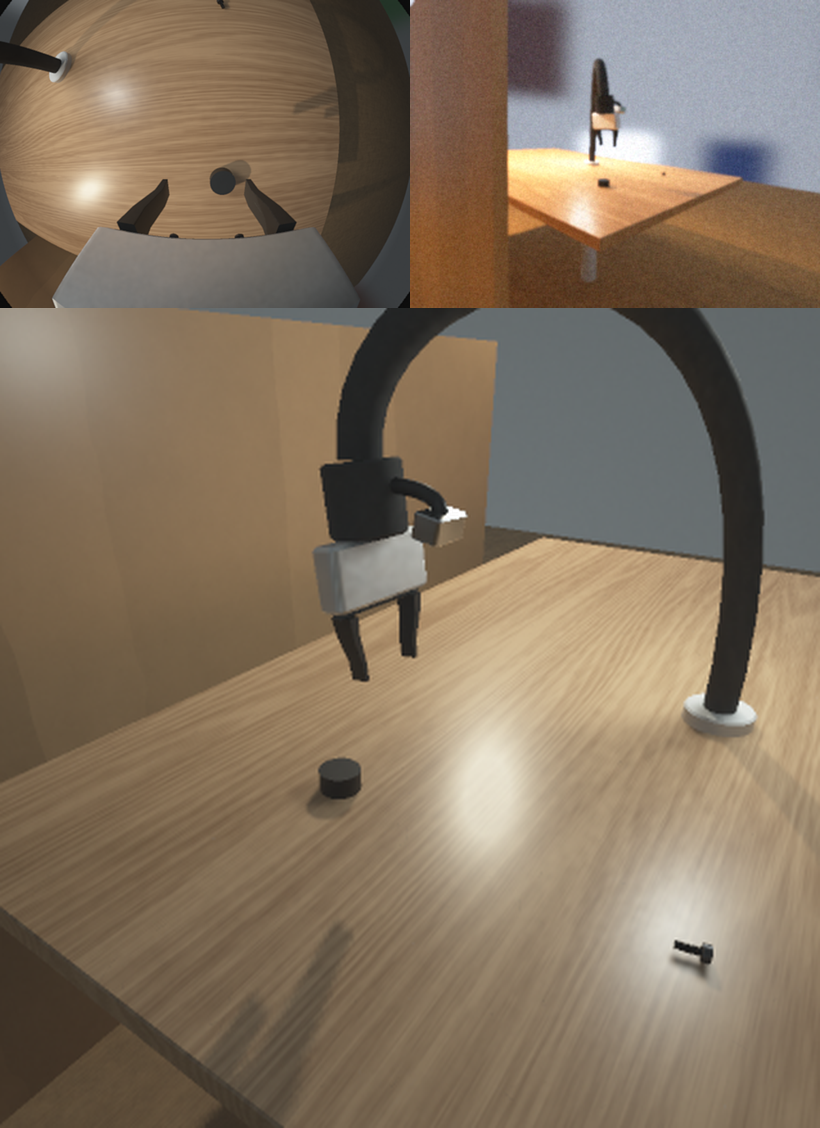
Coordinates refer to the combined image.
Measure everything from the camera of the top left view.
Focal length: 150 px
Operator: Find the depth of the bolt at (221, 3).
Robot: In camera coordinates, the bolt at (221, 3) has a depth of 21.6 cm.
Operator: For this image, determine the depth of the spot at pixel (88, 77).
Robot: The range from the camera to the spot at pixel (88, 77) is 25.3 cm.
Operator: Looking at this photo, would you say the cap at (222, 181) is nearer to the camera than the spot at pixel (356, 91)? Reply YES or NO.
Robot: YES
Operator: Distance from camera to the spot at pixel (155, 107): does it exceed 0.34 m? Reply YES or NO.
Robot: NO
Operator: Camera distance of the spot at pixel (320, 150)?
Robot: Seen from the camera, the spot at pixel (320, 150) lies at a depth of 28.1 cm.
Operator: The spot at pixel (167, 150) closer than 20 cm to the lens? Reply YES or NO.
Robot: NO
